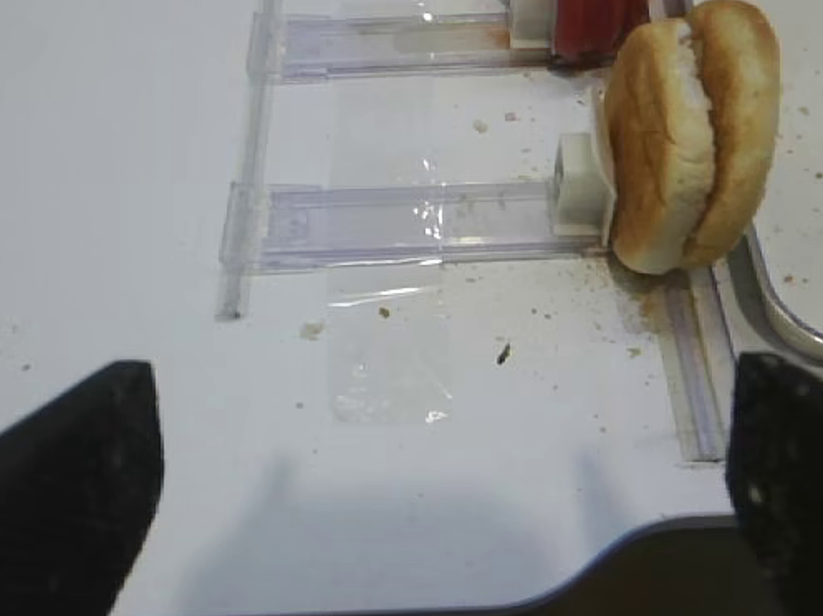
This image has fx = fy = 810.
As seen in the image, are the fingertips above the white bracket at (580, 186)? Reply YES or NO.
NO
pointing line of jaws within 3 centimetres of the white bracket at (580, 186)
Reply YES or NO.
NO
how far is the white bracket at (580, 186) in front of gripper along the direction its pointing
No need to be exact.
About 17 centimetres
